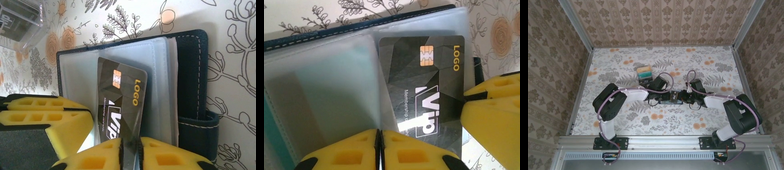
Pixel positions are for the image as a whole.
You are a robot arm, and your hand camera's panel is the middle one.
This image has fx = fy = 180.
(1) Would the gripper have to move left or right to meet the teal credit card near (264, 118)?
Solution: Left
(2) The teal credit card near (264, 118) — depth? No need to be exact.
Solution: 3 in
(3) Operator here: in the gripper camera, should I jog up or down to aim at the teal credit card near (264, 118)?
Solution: Up
